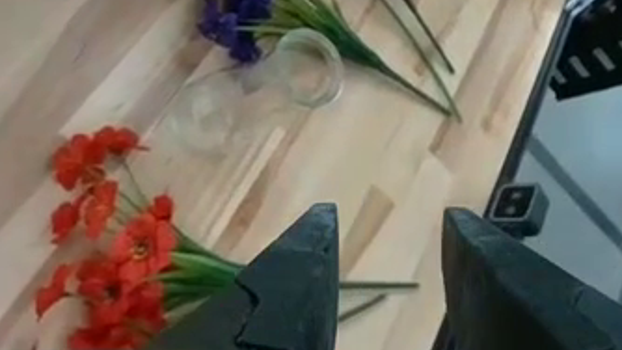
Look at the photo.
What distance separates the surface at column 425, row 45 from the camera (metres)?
The depth is 0.598m.
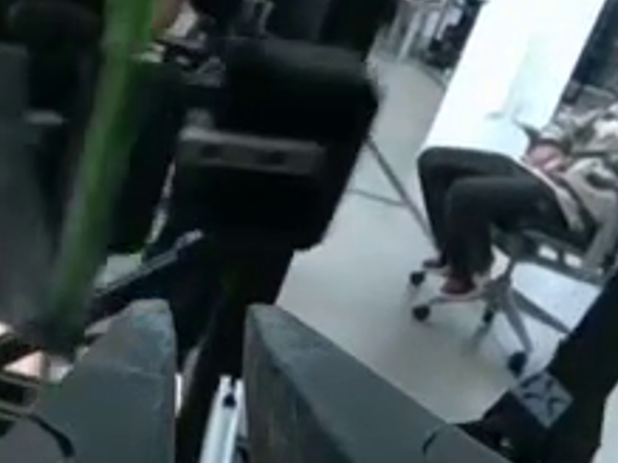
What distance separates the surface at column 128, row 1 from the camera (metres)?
The depth is 0.148m.
